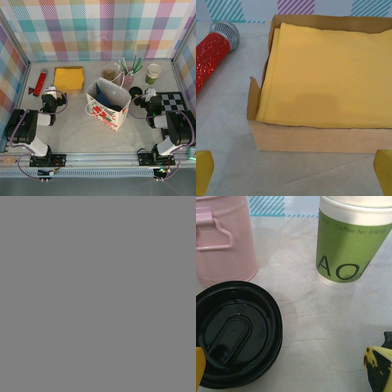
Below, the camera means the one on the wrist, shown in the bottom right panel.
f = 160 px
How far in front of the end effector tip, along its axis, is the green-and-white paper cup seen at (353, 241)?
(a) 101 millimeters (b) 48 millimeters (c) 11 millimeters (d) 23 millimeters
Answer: (a) 101 millimeters
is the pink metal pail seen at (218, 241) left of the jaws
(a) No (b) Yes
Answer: (b) Yes
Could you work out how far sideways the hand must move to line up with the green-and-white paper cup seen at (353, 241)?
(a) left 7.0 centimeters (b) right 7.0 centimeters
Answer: (b) right 7.0 centimeters
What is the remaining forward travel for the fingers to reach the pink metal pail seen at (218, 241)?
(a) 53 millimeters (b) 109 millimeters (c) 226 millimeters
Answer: (b) 109 millimeters
